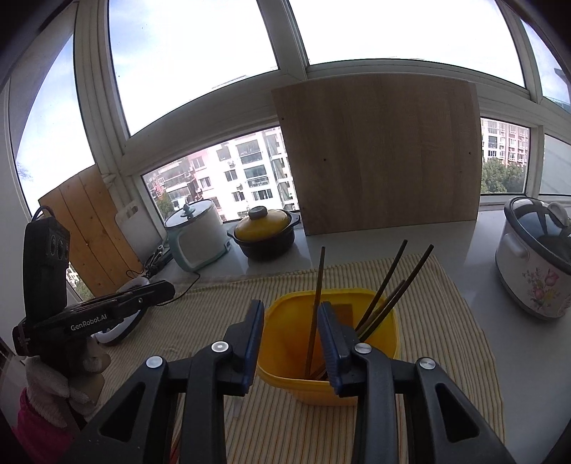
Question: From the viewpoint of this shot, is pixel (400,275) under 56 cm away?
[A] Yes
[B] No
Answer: [A] Yes

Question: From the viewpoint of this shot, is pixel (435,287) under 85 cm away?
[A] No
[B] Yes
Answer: [B] Yes

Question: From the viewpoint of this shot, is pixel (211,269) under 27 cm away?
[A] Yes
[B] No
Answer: [B] No

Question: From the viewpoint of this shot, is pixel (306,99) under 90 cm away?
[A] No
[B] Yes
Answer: [B] Yes

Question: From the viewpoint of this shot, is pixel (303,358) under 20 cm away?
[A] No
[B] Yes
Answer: [A] No

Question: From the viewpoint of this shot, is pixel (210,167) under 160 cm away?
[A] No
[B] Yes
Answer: [B] Yes

